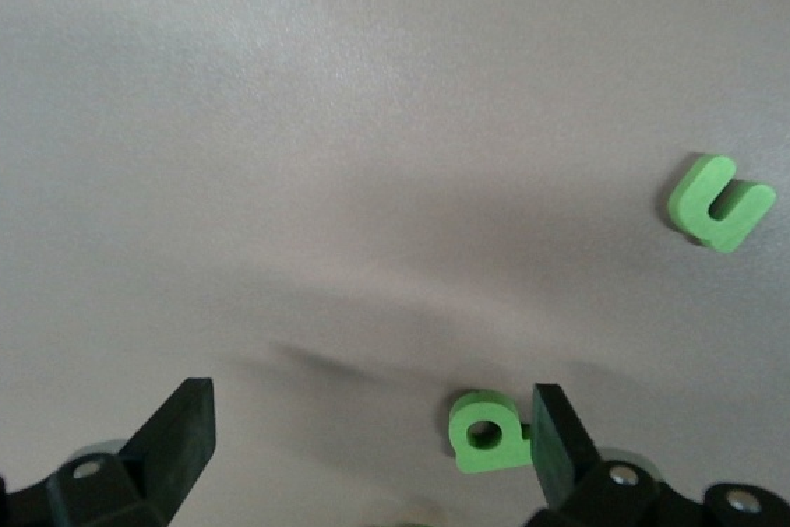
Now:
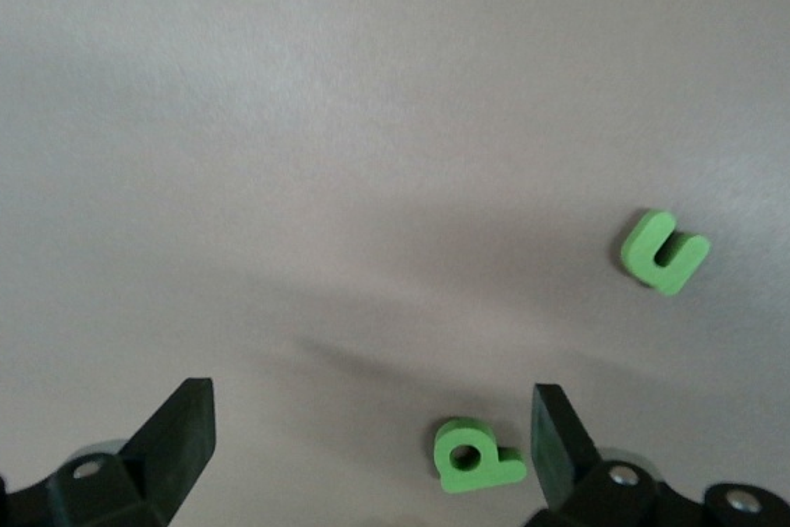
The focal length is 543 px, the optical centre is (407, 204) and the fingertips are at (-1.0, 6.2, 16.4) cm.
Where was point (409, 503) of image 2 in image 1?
[420, 484]
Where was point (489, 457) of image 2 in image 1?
[511, 434]
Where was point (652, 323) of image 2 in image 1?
[701, 288]
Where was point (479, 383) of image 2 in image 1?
[501, 353]
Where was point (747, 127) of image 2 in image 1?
out of view
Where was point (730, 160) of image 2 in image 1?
out of view
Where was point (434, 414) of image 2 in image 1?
[449, 388]
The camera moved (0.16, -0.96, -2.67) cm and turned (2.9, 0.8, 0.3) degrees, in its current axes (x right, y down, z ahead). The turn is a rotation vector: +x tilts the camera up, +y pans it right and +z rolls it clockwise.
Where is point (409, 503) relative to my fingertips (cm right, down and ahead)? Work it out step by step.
In image 1: (420, 484)
Lens distortion: small, but the point shifts too little to triangulate reliably
Depth by eye ≈ 21.2 cm
Right of the camera = (x - centre x) * depth / focal length = (409 - 407) * 21.2 / 543 = 0.1 cm
Down from the camera = (y - centre y) * depth / focal length = (503 - 204) * 21.2 / 543 = 11.7 cm
Offset = (right, down, depth) - fingertips = (0.1, 11.7, 21.2) - (-1.0, 6.2, 16.4) = (1.1, 5.5, 4.8) cm
Between the fingers? no
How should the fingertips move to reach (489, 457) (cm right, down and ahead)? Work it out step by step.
In image 1: (511, 434)
Lens distortion: small
Without the rotation = (511, 434) rotated by (-2.9, -0.8, -0.3) degrees = (507, 466)
Shift in x = 507 - 489 = 18 px
Pixels from centre = 507 - 407 = 100 px
Depth = (focal length * move right - pixels from centre * move ahead) / shift = (543 * 0.16 - 100 * (-2.67)) / 18 = (86.88 - (-267)) / 18 = 353.88 / 18 = 19.7 cm
Right of the camera = (x - centre x) * depth / focal length = (489 - 407) * 19.7 / 543 = 3.0 cm
Down from the camera = (y - centre y) * depth / focal length = (457 - 204) * 19.7 / 543 = 9.2 cm
Offset = (right, down, depth) - fingertips = (3.0, 9.2, 19.7) - (-1.0, 6.2, 16.4) = (4.0, 3.0, 3.3) cm
Between the fingers? no
